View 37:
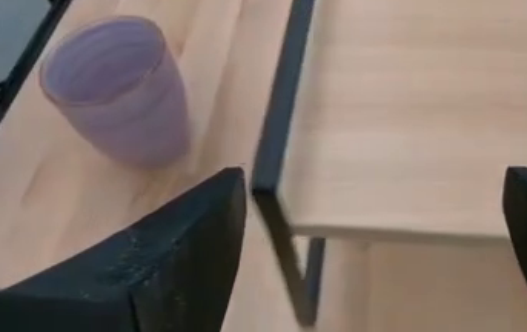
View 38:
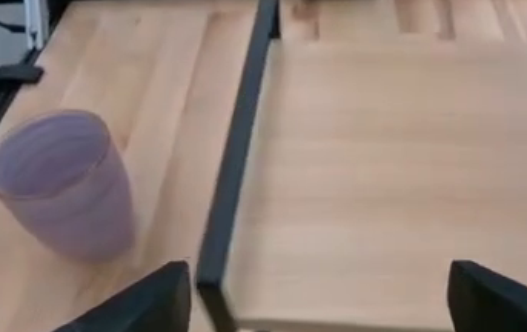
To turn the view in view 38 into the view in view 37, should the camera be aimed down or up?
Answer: down
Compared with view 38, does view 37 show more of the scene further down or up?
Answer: down
